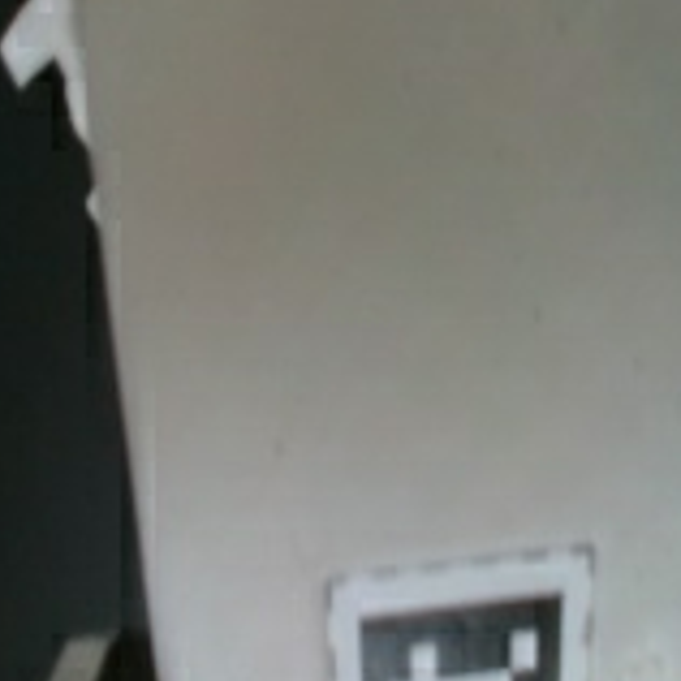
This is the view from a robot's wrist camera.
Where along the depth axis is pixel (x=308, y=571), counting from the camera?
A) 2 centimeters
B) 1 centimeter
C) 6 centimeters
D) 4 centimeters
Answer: C
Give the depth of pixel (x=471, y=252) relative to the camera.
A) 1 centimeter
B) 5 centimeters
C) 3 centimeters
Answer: B
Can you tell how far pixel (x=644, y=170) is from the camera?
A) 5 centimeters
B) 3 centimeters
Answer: A
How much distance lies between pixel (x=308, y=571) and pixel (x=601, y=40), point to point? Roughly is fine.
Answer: 4 centimeters
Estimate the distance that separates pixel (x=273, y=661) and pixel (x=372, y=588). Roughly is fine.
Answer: 1 centimeter
